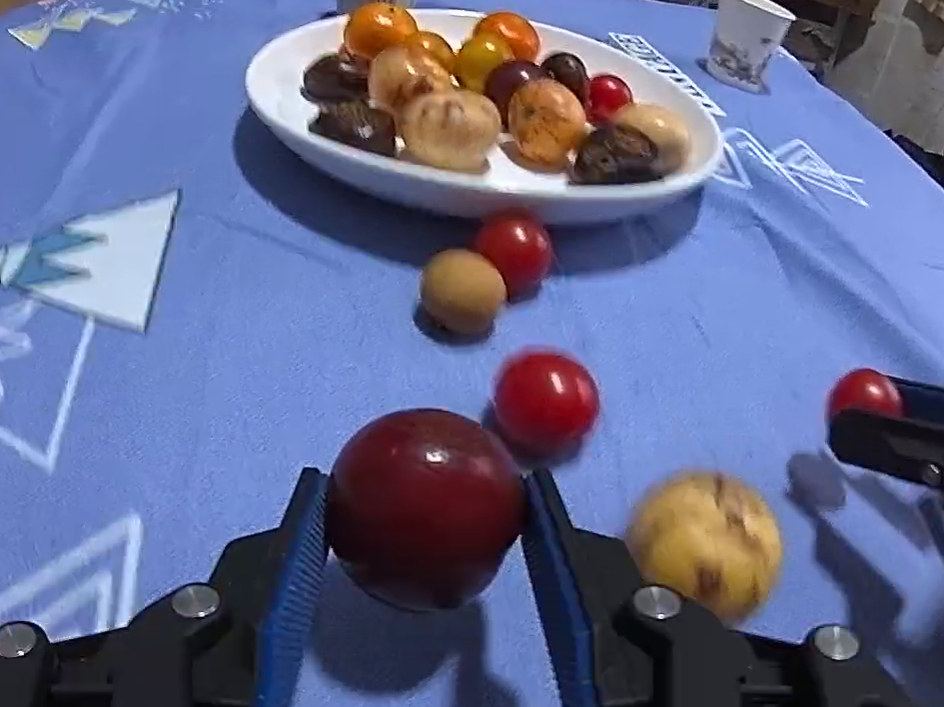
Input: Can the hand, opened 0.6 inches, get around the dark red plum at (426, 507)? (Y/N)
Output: N
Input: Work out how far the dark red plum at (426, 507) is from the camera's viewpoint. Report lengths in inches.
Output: 4.0 inches
